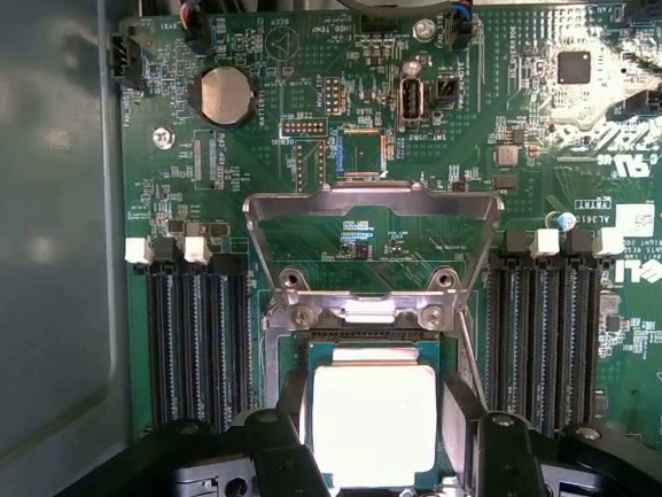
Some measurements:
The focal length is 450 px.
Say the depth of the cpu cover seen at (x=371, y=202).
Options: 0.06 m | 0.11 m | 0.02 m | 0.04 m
0.11 m
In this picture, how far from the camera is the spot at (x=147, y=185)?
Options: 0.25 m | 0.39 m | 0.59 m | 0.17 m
0.17 m
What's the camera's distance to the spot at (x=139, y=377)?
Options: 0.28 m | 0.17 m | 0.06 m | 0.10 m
0.17 m
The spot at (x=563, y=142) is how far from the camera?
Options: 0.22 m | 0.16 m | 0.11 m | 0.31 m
0.16 m
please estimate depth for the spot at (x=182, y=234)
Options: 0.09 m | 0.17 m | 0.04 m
0.17 m
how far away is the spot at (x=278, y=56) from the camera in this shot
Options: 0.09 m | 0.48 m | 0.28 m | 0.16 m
0.16 m
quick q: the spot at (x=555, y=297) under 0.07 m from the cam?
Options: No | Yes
No
